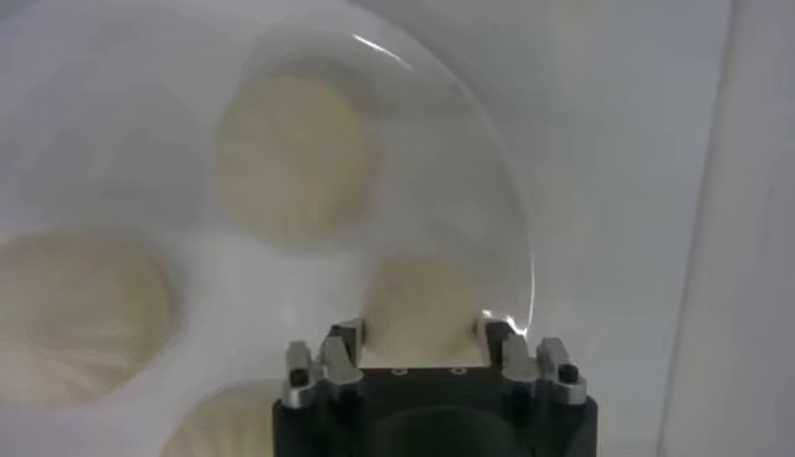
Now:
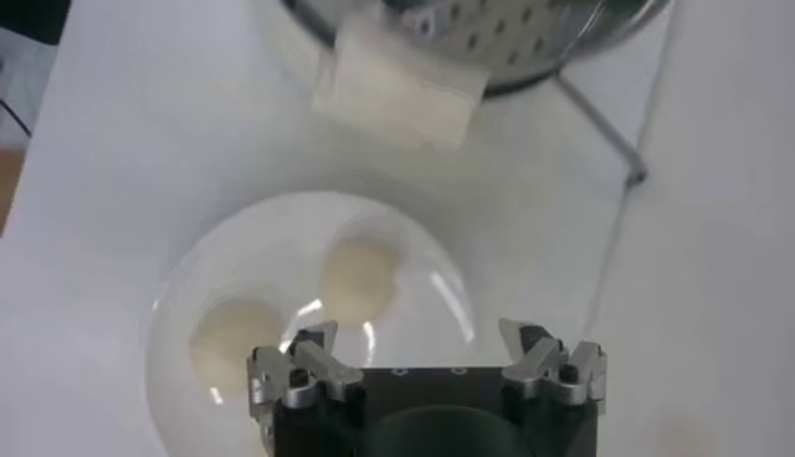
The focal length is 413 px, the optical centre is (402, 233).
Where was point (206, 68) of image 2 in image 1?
out of view
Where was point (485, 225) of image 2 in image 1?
[507, 35]
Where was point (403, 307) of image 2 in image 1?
[382, 198]
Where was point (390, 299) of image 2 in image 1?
[357, 187]
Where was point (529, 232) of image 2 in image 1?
[586, 44]
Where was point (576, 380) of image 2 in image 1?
on the gripper
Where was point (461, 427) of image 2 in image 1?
on the gripper
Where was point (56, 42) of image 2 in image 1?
out of view
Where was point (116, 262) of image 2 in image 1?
out of view
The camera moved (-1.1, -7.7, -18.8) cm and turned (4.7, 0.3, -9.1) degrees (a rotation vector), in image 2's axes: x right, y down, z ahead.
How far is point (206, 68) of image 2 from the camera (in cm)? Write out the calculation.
In image 1: out of view, so can't triangulate
Depth by eye ≈ 36.0 cm
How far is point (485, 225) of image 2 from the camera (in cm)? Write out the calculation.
In image 1: (507, 35)
Lens distortion: small
With the camera's turn undone = (507, 35) rotated by (-4.7, -0.3, 9.1) degrees = (528, 93)
Disparity in y = 93 - 225 = -132 px
Pixels from centre = 93 - 233 = -140 px
Depth = (focal length * move down - pixels from centre * move ahead) / disparity = (413 * (-7.7) - (-140) * (-18.8)) / (-132) = (-3180.1 - 2632) / (-132) = -5812.1 / (-132) = 44.0 cm
